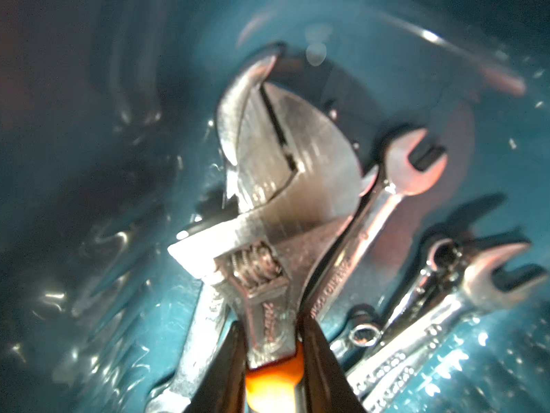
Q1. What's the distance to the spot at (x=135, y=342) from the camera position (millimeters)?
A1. Close to 102mm.

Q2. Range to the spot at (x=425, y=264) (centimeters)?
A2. Estimated at 8.6cm.

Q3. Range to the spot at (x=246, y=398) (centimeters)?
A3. About 7.9cm from the camera.

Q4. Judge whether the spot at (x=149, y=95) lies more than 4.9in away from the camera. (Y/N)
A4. N

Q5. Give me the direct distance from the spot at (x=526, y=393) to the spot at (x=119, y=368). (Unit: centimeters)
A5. Roughly 16.2cm.

